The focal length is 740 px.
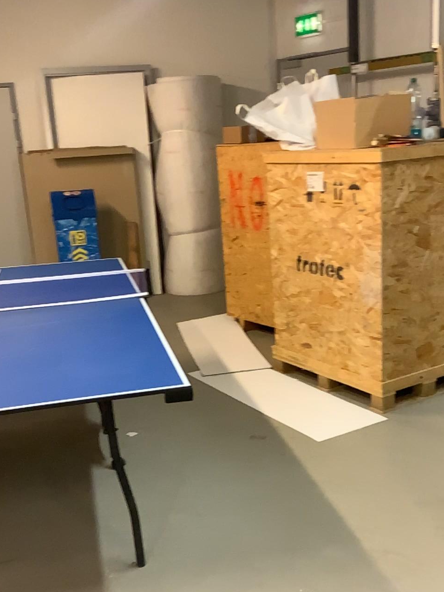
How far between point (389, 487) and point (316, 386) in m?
1.31

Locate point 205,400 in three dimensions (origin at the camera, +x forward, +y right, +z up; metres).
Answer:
(4.29, -0.10, -0.61)

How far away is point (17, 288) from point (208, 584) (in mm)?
1881

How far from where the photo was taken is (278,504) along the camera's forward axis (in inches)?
120

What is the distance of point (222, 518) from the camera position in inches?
117

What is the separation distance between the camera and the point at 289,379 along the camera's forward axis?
178 inches

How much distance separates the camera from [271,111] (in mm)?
4389

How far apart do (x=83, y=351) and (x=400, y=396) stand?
6.85 feet

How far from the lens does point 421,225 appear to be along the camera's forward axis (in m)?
3.93

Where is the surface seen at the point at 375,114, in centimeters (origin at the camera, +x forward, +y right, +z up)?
(382, 79, 93)

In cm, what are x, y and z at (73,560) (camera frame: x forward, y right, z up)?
(273, -56, -99)

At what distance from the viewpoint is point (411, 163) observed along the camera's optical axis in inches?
150

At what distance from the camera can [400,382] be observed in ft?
13.2

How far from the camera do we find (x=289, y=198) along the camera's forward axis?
173 inches

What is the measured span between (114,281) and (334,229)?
1227 millimetres

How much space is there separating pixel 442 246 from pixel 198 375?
1.69 m

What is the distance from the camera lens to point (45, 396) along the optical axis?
7.54 feet
